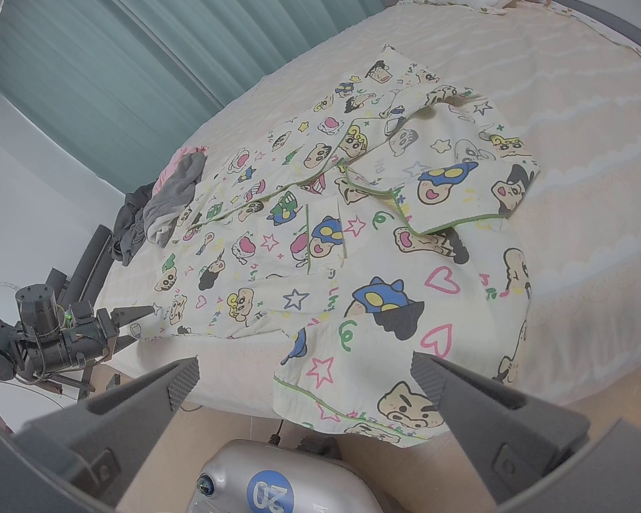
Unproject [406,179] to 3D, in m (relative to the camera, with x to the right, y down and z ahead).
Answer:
(0.084, -0.072, 0.204)

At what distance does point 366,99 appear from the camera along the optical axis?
320 mm

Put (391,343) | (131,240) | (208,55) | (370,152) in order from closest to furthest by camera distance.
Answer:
(391,343), (370,152), (131,240), (208,55)

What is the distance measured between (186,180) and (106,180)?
92.29 inches

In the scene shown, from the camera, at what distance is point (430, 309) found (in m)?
0.153

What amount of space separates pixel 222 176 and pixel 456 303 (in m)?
0.471

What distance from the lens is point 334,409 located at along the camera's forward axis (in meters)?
0.153

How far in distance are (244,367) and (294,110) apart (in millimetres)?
518

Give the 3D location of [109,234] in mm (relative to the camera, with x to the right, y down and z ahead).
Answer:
(-2189, -208, 1768)

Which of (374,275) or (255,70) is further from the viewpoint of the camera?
(255,70)

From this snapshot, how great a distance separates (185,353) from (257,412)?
0.432 ft

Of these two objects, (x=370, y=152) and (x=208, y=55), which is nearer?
(x=370, y=152)

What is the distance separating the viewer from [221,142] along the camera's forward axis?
2.313ft

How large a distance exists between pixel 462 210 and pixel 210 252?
33.8cm

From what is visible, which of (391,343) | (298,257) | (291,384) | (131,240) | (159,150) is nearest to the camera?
(391,343)

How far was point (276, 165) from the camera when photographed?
14.82 inches

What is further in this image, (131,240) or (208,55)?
(208,55)

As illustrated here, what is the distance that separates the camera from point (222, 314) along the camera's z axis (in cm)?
25.6

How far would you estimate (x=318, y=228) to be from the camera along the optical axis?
24.4cm

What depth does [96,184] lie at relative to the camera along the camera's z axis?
1.672 metres

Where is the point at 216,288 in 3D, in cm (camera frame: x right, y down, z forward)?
(-14.1, 4.4, 28.6)

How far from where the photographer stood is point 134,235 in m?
0.634

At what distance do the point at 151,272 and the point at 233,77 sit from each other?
1511mm
